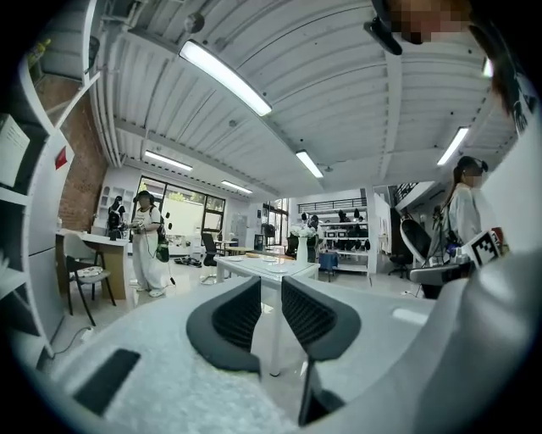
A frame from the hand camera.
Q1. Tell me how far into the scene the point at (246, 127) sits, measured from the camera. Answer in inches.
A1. 80.8 inches

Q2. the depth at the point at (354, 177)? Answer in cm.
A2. 347.3 centimeters

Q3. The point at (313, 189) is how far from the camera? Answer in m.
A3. 4.563 meters

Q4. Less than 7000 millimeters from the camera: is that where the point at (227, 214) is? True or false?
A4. true

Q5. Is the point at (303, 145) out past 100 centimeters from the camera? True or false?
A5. true

